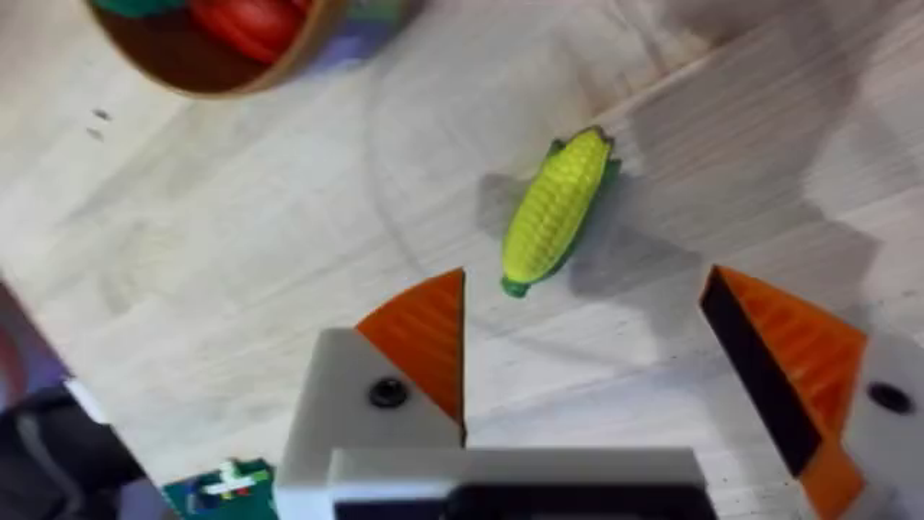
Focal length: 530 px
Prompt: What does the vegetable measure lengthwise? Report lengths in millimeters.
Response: 95mm.

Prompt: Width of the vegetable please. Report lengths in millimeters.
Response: 33mm.

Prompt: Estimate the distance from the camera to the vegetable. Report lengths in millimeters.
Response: 251mm.

